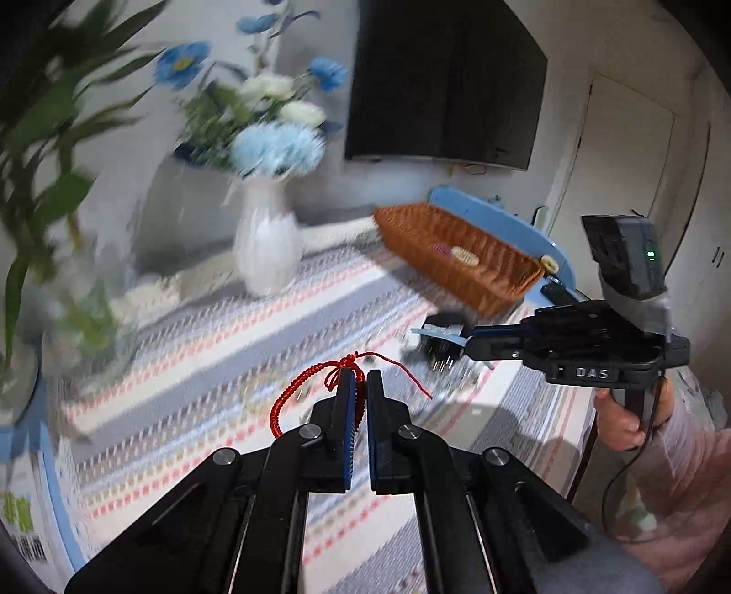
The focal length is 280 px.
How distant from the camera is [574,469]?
0.206 meters

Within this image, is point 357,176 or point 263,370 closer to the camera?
point 263,370

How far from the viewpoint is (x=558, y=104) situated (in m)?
1.088

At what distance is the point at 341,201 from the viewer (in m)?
0.565

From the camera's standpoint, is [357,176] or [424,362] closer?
[424,362]

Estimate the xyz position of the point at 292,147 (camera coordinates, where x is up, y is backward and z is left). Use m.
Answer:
(0.162, -0.252, 0.074)

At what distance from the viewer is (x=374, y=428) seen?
8.9cm

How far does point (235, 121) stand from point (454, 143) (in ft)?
1.608

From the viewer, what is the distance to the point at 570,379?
134 mm

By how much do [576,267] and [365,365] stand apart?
8.634ft

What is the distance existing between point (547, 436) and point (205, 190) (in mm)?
573

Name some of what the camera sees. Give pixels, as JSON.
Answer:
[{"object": "red cord bracelet", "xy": [305, 384]}]

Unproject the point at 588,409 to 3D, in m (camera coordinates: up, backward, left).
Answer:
(-0.143, -0.270, -0.306)

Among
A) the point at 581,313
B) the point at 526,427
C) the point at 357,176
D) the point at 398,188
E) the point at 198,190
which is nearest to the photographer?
the point at 581,313

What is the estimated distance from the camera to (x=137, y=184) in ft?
0.900

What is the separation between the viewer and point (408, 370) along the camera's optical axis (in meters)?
0.303

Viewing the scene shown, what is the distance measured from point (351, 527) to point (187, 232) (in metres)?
0.450

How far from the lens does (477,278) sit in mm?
346
